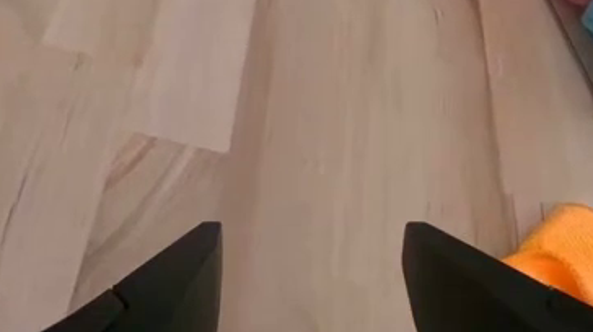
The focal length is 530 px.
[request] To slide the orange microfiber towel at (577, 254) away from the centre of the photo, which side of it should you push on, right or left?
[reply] Left.
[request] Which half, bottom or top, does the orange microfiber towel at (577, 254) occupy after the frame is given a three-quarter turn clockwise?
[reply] Top.
